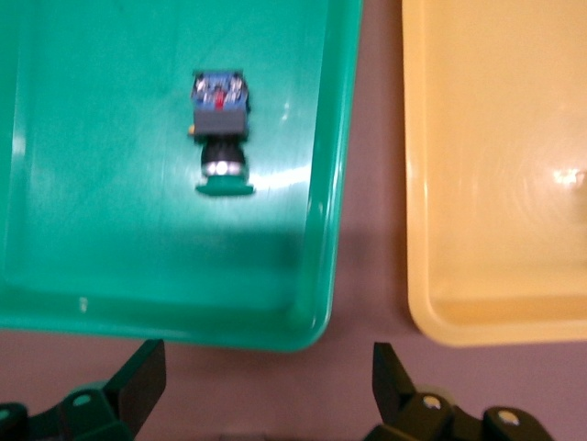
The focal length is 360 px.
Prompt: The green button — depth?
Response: 22.7 cm

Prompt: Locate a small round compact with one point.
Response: not in frame

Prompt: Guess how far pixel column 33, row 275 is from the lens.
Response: 25.3 cm

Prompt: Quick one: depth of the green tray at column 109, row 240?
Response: 25.5 cm

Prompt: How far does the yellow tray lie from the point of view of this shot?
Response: 26.8 cm

